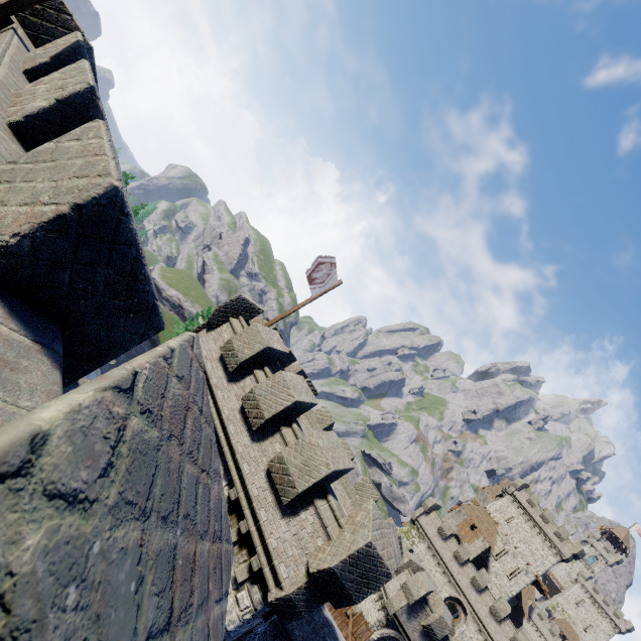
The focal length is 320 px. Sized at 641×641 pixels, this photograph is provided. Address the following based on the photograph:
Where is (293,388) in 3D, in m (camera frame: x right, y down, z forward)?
(-0.94, 2.38, 11.23)

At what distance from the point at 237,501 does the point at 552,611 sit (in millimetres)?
110775

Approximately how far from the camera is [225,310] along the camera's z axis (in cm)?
1403

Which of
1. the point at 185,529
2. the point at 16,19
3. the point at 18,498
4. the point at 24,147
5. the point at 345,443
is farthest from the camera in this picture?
the point at 345,443

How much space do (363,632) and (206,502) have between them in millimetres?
32982

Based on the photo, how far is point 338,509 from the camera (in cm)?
929

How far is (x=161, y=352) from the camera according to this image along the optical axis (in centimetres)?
117

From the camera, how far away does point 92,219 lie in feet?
6.65

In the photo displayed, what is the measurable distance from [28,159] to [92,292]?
1.28 metres

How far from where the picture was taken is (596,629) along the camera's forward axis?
75.1 metres

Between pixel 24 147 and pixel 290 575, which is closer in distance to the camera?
pixel 24 147

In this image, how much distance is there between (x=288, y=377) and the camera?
1158 centimetres

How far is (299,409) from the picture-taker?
447 inches

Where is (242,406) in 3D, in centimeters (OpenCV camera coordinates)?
(-285, 314, 1171)

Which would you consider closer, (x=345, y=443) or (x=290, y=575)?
(x=290, y=575)

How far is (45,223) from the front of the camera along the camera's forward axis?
1.94m

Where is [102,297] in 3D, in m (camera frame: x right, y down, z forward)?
(-1.63, -0.17, 2.40)

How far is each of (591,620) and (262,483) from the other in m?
114

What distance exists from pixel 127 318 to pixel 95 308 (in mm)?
243

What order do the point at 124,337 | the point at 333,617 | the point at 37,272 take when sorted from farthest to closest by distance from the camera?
the point at 333,617
the point at 124,337
the point at 37,272

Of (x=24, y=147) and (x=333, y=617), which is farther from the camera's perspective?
(x=333, y=617)

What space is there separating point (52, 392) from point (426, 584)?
32.8 m

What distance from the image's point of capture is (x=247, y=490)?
1006 centimetres
